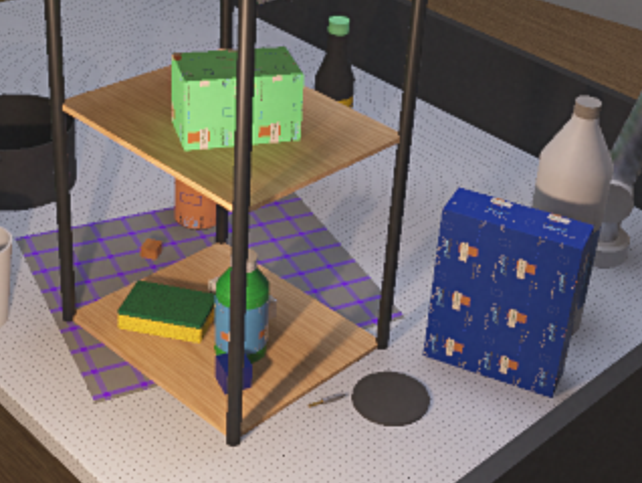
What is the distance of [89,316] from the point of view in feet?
4.597

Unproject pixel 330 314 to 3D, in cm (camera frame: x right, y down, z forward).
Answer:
(1.2, 9.0, 142.9)

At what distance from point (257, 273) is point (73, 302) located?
0.787 ft

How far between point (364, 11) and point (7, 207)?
0.733 meters

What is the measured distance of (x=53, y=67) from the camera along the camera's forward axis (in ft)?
3.992

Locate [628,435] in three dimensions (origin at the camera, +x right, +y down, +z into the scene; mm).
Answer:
(296, 187, 1093)

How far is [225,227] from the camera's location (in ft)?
5.025

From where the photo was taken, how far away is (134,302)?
4.541ft

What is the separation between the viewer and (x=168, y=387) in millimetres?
1303

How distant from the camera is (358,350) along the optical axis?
137.2 cm

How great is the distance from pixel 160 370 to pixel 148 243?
0.810 feet

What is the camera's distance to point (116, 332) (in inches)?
54.26

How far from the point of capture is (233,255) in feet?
3.632

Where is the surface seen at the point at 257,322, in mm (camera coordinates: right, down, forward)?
(-71, 91, 1313)

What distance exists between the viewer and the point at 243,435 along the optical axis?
4.116ft
